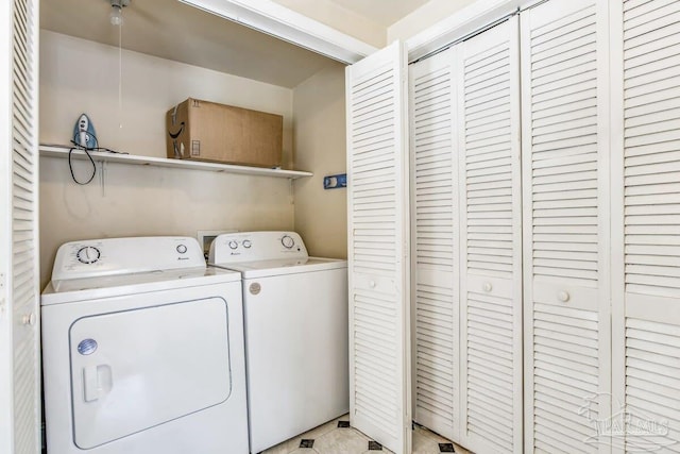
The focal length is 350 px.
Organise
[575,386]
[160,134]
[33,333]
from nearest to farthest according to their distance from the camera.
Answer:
1. [33,333]
2. [575,386]
3. [160,134]

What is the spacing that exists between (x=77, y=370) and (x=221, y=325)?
22.0 inches

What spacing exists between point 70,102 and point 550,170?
8.33ft

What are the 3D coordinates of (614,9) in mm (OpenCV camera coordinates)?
(978, -775, 1247)

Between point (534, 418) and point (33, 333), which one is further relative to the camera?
point (534, 418)

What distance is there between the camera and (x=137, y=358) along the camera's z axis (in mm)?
1452

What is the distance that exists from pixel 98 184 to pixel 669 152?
8.85ft

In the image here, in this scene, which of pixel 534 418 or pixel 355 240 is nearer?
pixel 534 418

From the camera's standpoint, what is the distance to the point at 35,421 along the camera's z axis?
1125 millimetres

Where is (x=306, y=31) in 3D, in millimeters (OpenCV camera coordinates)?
(-162, -945, 1694)

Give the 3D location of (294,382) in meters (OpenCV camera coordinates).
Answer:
(-0.25, 0.85, 1.92)

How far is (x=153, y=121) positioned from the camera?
229cm

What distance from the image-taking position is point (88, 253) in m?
1.79

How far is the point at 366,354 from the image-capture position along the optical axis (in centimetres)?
195

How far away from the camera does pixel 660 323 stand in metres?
1.17

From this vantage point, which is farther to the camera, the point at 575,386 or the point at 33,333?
the point at 575,386

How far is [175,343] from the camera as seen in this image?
1.55 metres

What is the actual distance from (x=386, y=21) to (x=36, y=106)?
174cm

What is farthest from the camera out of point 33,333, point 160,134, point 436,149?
point 160,134

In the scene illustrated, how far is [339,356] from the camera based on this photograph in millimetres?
2113

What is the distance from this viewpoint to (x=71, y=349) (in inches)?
52.4

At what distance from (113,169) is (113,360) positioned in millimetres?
1246

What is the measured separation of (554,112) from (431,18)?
33.7 inches
